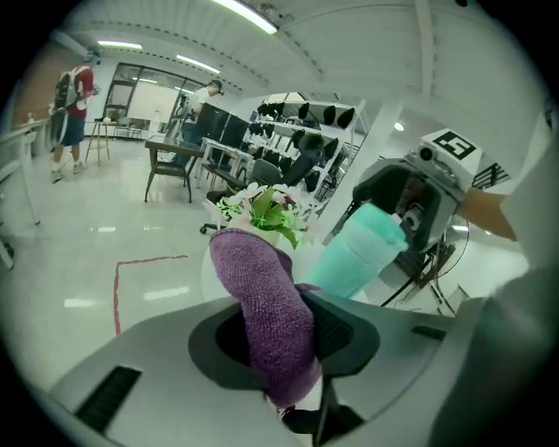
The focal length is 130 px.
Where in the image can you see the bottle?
(354, 252)

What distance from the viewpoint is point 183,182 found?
5.944 feet

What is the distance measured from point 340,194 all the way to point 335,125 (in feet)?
2.930

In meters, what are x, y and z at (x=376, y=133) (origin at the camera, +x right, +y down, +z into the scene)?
(1.246, -1.222, 1.313)

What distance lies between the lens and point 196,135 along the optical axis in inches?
56.37

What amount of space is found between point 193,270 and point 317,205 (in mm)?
1642

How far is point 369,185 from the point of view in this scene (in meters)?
0.145

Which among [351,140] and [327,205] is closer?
[351,140]

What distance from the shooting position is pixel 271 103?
1838 millimetres

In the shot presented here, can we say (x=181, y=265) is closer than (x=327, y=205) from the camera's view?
Yes

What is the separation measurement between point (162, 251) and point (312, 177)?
5.189 ft

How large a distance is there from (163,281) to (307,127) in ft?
7.759

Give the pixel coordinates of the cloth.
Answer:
[262,297]

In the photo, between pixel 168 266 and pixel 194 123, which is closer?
pixel 168 266

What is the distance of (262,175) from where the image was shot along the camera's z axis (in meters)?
1.284

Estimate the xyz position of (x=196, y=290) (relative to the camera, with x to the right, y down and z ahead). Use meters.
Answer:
(-0.553, 0.421, 0.717)

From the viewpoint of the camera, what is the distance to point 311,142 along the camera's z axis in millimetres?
727

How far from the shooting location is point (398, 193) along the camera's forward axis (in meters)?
0.159

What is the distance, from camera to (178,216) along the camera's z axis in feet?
3.856
